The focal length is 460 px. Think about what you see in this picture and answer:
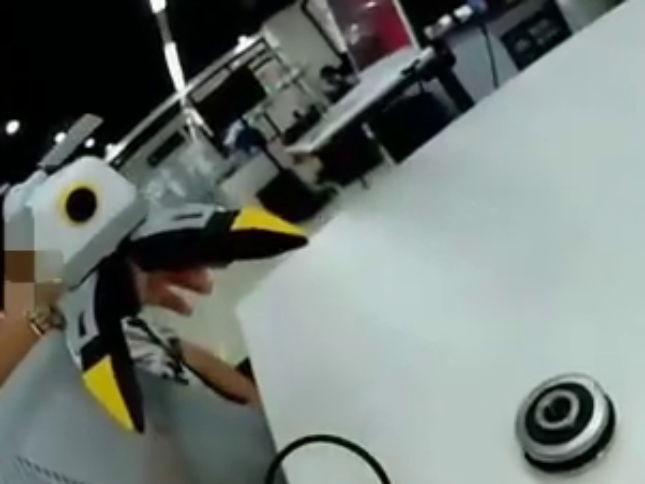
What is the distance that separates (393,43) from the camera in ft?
2.312

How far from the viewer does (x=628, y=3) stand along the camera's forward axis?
650 millimetres

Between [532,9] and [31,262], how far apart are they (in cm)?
204.3

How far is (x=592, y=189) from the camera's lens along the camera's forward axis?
0.291 m

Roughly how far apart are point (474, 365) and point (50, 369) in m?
0.282

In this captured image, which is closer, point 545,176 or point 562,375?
point 562,375

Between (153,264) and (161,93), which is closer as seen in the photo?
(153,264)

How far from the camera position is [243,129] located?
3.390 meters

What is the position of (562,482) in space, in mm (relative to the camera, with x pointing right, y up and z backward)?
(96, -99, -148)

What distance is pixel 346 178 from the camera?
3.271 metres

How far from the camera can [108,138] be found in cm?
442.5

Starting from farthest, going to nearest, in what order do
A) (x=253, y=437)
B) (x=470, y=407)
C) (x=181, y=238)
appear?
(x=253, y=437), (x=181, y=238), (x=470, y=407)

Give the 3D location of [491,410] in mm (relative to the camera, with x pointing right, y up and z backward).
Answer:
(84, -85, -206)

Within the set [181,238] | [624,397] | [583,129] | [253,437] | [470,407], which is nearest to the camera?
[624,397]

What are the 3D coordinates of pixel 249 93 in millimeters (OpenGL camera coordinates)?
(-551, 1080, -3159)

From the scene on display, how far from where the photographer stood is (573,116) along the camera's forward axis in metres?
0.410

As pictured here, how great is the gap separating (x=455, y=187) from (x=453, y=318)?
20.6 centimetres

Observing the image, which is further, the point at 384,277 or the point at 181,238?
the point at 384,277

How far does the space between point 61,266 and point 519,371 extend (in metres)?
0.274

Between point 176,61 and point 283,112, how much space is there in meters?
1.265

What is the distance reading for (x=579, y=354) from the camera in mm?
193

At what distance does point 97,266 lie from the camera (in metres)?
0.268

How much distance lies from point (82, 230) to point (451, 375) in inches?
9.47
